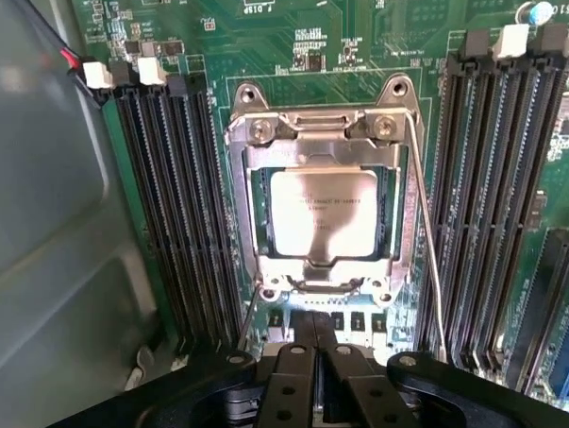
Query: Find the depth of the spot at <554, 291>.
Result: Estimated at 15.4 centimeters.
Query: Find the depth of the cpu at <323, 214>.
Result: Estimated at 15.4 centimeters.
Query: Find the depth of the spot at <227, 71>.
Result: Estimated at 14.1 centimeters.
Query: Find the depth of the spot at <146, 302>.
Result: Estimated at 19.8 centimeters.
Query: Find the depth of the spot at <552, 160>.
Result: Estimated at 14.0 centimeters.
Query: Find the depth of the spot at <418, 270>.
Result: Estimated at 16.6 centimeters.
